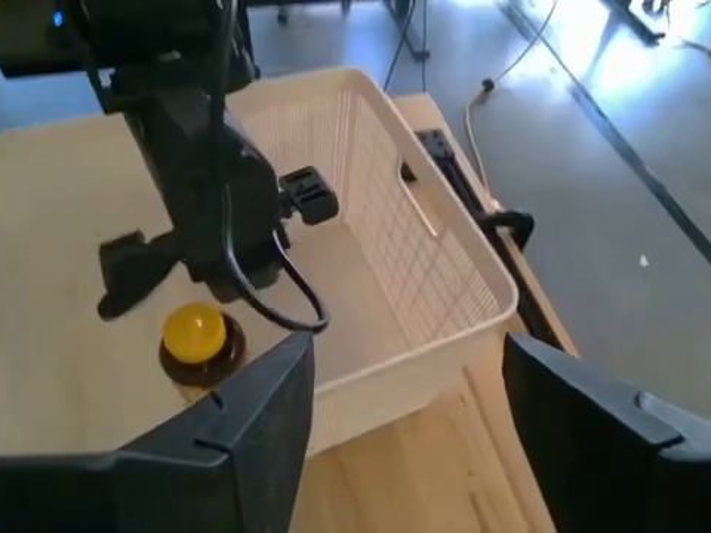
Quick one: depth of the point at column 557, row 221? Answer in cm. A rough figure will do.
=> 182
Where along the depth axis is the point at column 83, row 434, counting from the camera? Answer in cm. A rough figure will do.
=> 46
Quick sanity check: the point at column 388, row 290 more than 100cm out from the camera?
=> no
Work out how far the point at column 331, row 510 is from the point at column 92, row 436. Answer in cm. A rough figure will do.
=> 24
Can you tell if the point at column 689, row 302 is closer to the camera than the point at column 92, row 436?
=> no
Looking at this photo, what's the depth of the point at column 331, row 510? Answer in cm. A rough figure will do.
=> 44
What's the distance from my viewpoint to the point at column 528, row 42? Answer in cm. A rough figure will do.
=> 253
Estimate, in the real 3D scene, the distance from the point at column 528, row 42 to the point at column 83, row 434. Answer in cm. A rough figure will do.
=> 275
